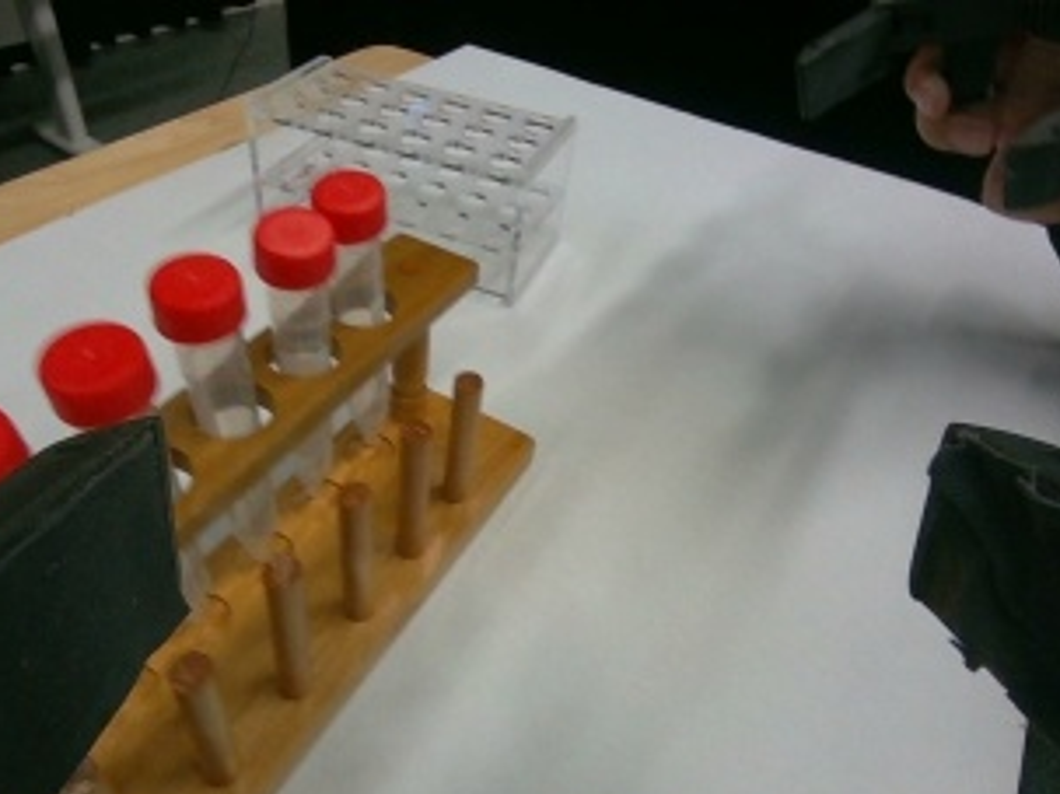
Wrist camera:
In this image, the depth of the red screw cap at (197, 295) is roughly 16.6 cm.
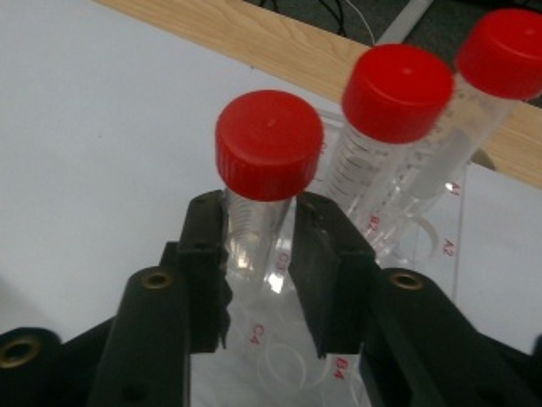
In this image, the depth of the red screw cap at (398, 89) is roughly 7.4 cm.
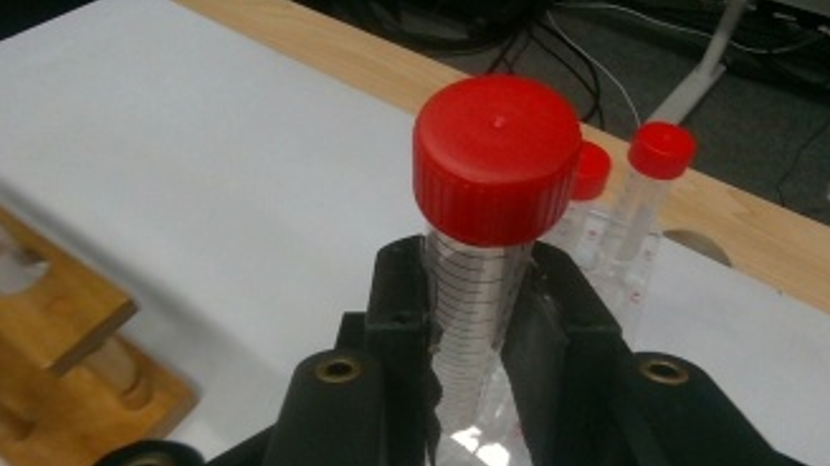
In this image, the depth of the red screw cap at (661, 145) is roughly 18.8 cm.
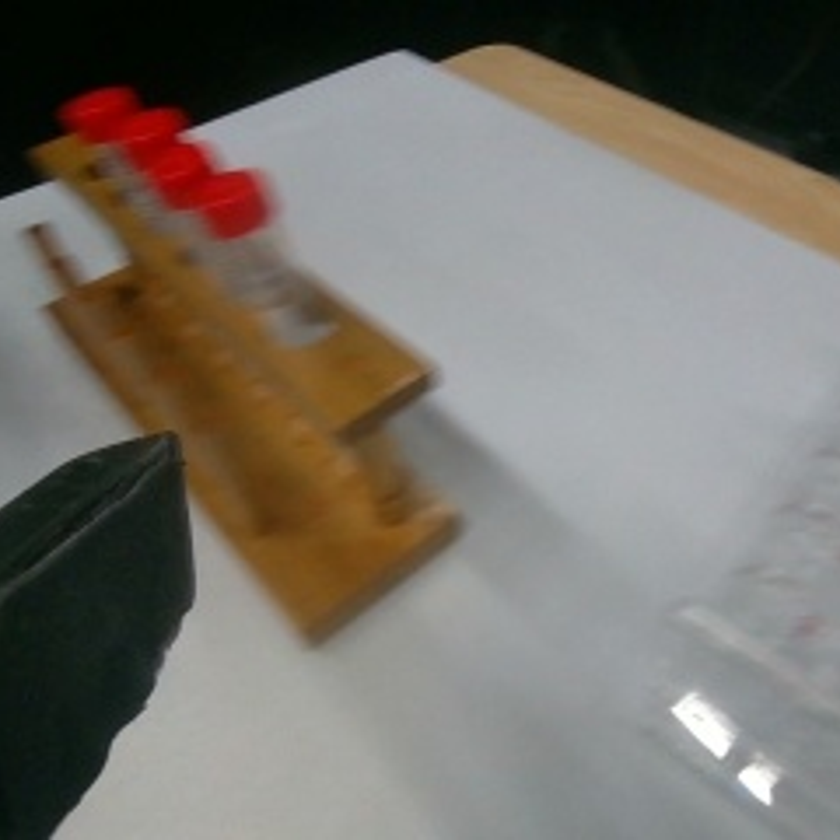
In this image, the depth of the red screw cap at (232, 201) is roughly 20.3 cm.
